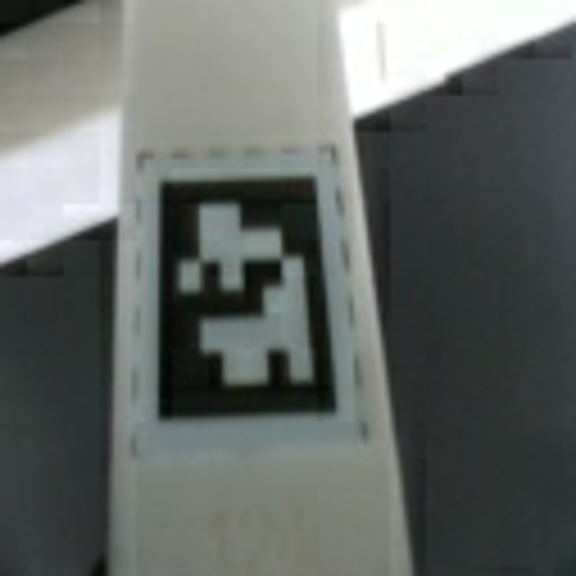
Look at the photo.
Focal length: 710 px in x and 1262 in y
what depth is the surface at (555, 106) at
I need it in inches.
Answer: Estimated at 10 inches.
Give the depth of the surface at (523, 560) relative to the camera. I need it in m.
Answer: The surface at (523, 560) sits about 0.37 meters away.
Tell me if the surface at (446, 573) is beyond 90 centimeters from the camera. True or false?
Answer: false
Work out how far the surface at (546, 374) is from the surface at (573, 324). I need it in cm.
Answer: That's roughly 2 centimeters.
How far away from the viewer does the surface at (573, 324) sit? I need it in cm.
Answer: 30 centimeters.
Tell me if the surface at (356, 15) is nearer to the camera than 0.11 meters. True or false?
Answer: false
